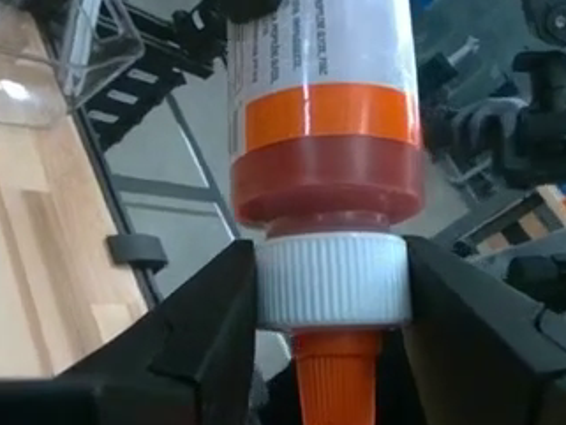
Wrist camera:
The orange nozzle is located 2.5 cm from the end effector's fingertips.
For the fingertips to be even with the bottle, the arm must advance 0.5 cm.
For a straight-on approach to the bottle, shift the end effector 0.3 cm left and 4.2 cm up.
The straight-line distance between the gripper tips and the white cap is 1.9 cm.
